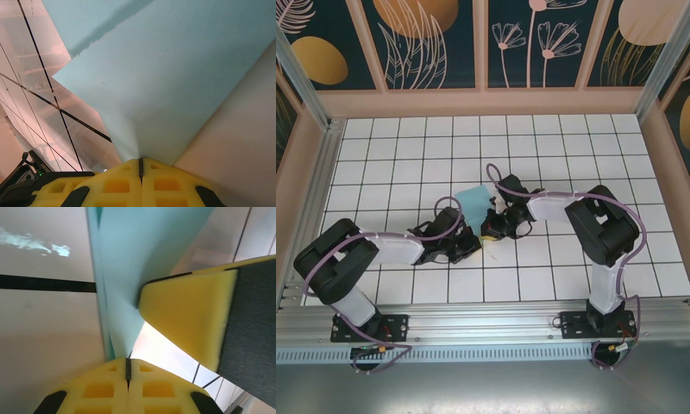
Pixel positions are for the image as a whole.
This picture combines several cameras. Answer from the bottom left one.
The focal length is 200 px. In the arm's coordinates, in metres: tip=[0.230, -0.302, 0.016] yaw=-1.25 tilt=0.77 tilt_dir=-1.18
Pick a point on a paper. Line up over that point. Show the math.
Paper: at (137, 243)
Where the gripper would land: (118, 361)
Gap right in the image ≈ 0.011 m
Gap up in the image ≈ 0.055 m
Image right, in the arm's axes = (cos(yaw), sin(yaw)) = (cos(-1.25), sin(-1.25)) = (0.315, -0.949)
Image up, in the arm's axes = (-sin(yaw), cos(yaw)) = (0.949, 0.315)
Move = gap right · image right + gap up · image up = 0.011 · (0.315, -0.949) + 0.055 · (0.949, 0.315) = (0.056, 0.007) m
New position = tip + move = (0.230, -0.302) + (0.056, 0.007) = (0.286, -0.295) m
Length of the move = √(0.056² + 0.007²) = 0.056 m
Lined up already (within 0.02 m)? 0.056 ≥ 0.02, so no
